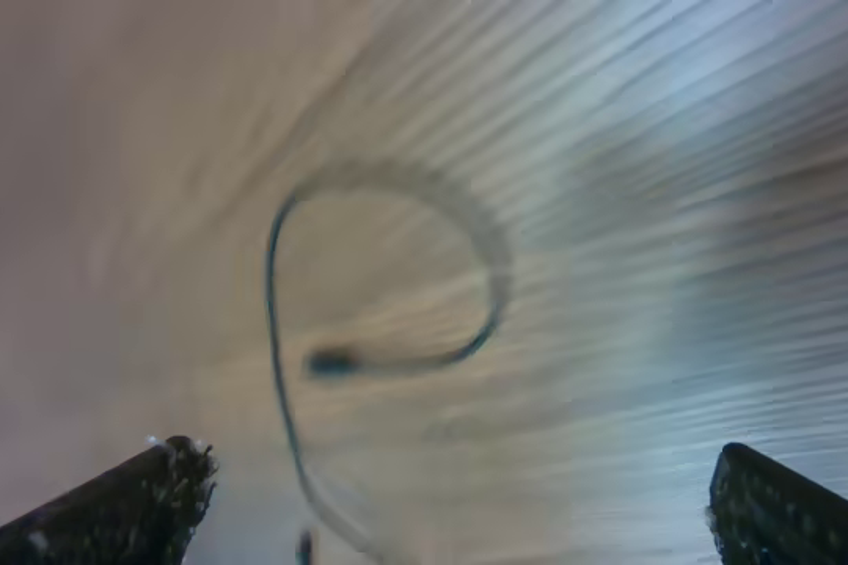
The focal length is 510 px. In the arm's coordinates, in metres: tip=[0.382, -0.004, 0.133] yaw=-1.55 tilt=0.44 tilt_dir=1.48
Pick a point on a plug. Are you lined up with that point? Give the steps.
Plug: pixel (332, 364)
Where the gripper would land: (612, 251)
Gap right in the picture: about -0.162 m
Gap up in the picture: about -0.100 m
Picture right, in the arm's axes = (cos(yaw), sin(yaw)) = (cos(-1.55), sin(-1.55)) = (0.021, -1.000)
Picture up, in the arm's axes = (-sin(yaw), cos(yaw)) = (1.000, 0.021)
Move = gap right * picture right + gap up * picture up = -0.162 * (0.021, -1.000) + (-0.100) * (1.000, 0.021) = (-0.103, 0.160) m
New position = tip + move = (0.382, -0.004) + (-0.103, 0.160) = (0.279, 0.156) m
Length of the move = sqrt((-0.103)^2 + 0.160^2) = 0.190 m
Lined up (within 0.02 m)? 0.190 >= 0.02, so no
